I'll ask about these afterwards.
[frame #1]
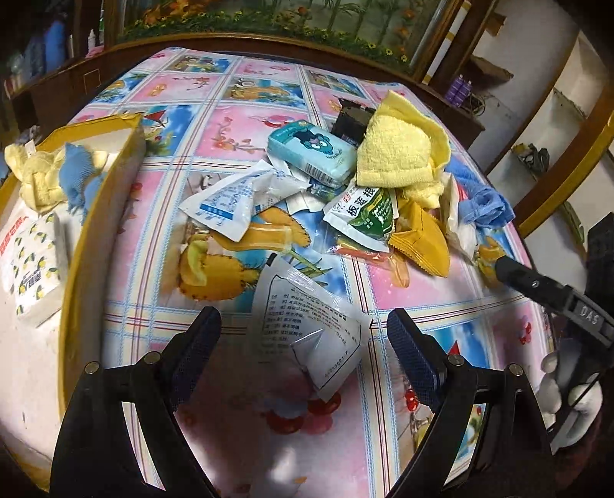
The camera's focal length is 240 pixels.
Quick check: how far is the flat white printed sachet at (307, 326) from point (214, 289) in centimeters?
roughly 6.1 cm
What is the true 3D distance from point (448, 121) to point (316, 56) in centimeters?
roughly 89.0 cm
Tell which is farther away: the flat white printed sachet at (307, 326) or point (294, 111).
point (294, 111)
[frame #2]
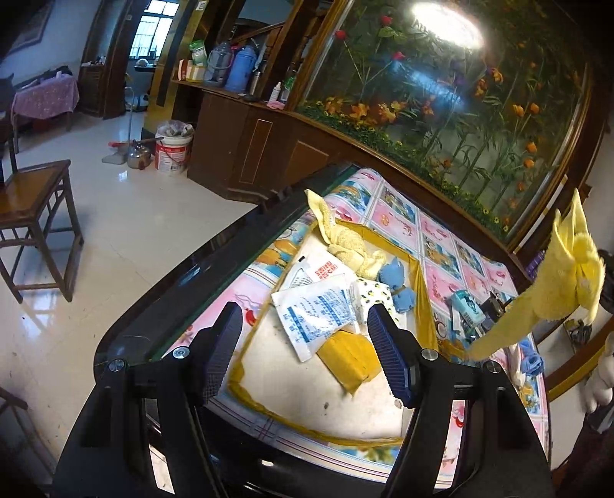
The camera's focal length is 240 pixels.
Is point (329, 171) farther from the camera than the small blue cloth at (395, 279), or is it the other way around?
point (329, 171)
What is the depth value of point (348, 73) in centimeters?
roughly 112.6 cm
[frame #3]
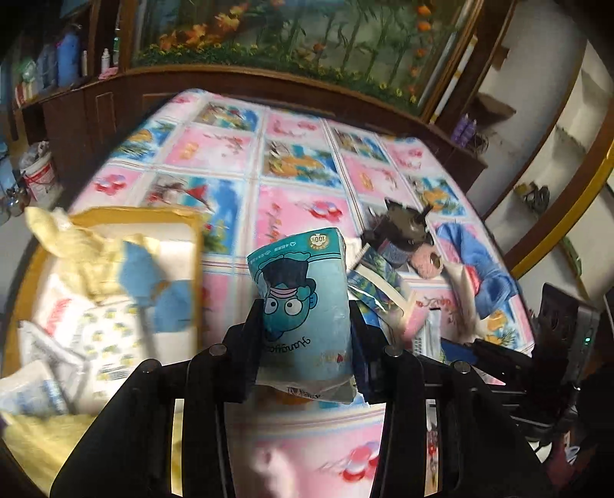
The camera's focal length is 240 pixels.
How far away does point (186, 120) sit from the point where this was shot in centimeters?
roughly 35.7 cm
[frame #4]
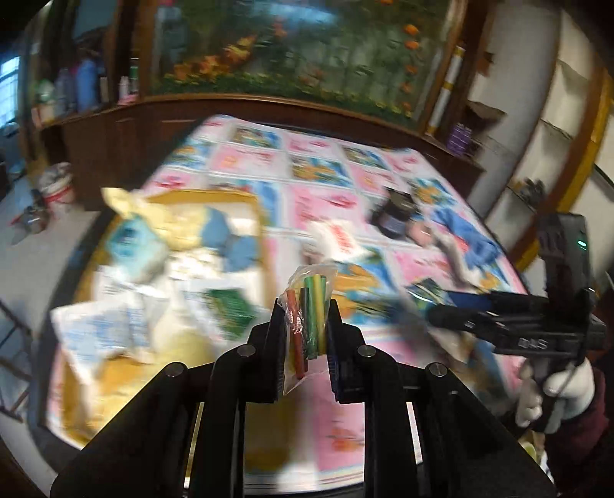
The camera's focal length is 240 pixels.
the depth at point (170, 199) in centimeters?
roughly 26.8 cm
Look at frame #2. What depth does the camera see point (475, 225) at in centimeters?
roughly 122.5 cm
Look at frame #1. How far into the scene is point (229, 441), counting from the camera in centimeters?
roughly 9.2 cm
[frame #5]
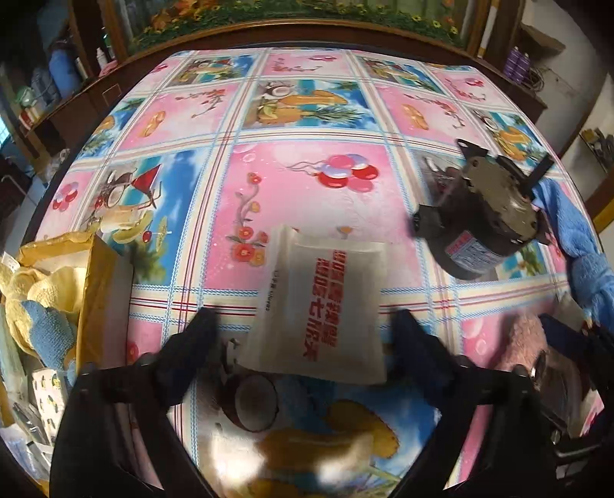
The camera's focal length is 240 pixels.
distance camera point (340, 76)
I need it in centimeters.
roughly 25.0 cm
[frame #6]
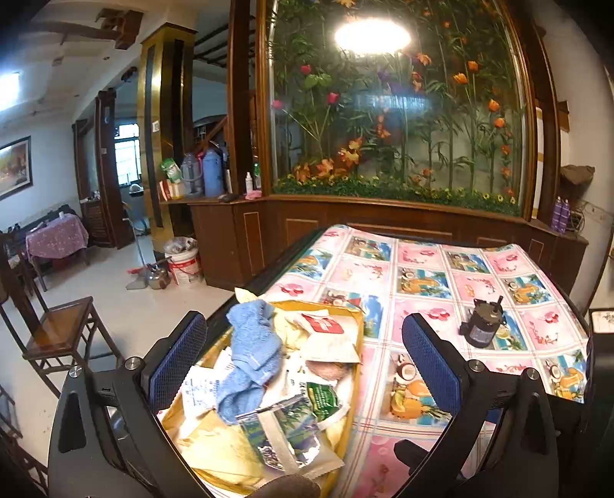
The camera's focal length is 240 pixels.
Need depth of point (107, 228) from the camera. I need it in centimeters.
roughly 263.3 cm
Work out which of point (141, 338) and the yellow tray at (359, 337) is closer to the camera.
the yellow tray at (359, 337)
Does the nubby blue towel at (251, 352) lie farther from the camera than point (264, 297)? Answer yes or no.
no
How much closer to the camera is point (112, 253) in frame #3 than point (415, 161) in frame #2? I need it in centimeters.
113.2 cm
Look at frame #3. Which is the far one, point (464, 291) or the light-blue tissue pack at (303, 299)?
point (464, 291)
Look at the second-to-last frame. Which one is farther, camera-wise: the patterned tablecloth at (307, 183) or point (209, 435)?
the patterned tablecloth at (307, 183)
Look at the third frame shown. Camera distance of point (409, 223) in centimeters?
roughly 25.2 cm
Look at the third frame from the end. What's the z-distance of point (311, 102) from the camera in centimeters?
roughly 117.2 cm
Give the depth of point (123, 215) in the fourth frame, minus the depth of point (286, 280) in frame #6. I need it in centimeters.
-28.2 cm
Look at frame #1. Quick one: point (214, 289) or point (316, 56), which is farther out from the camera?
point (316, 56)
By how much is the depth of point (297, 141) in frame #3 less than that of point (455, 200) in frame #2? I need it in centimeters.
84.2 cm
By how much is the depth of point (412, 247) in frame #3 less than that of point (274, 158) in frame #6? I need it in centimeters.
127.8 cm
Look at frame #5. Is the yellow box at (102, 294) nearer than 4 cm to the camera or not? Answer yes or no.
no
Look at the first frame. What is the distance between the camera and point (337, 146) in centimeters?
roughly 19.3 cm
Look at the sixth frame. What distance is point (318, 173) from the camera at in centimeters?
roughly 143.7 cm
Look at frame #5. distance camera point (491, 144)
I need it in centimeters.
roughly 20.1 cm
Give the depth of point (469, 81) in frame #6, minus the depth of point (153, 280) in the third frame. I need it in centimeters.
72.5 cm
